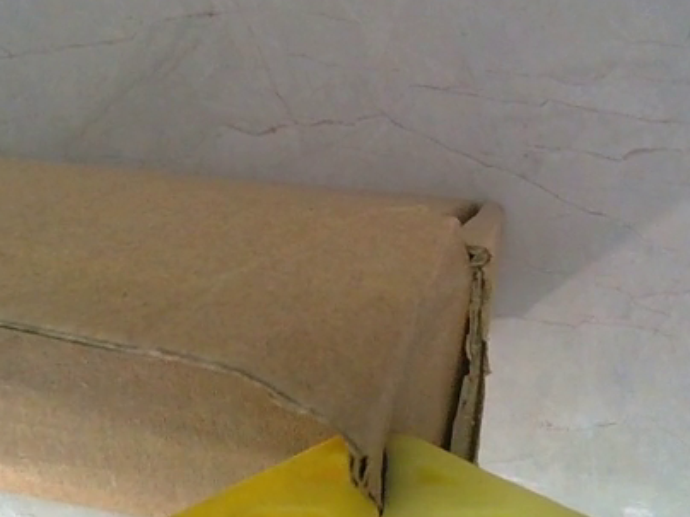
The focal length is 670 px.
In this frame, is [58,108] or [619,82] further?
[58,108]

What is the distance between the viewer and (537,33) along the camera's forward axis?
239 millimetres

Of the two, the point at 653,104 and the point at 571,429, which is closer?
the point at 653,104

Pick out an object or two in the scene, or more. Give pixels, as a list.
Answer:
- box (120, 323)

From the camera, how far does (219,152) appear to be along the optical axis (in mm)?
275

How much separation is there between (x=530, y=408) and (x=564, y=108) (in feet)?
0.373

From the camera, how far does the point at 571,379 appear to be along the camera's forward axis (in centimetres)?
25.1

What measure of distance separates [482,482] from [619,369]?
19.0cm

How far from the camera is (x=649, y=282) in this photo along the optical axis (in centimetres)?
24.0

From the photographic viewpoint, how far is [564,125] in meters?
0.241

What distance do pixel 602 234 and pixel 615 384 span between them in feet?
0.184

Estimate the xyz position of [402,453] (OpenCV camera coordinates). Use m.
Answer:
(0.007, 0.025, 0.086)

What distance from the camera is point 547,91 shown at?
241mm

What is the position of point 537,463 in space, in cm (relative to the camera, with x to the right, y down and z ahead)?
(7.4, 7.8, 25.9)

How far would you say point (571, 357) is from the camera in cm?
25.0

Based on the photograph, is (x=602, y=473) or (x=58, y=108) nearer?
(x=602, y=473)

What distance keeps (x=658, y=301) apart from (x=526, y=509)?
0.635 ft

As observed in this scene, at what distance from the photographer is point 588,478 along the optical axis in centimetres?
25.5
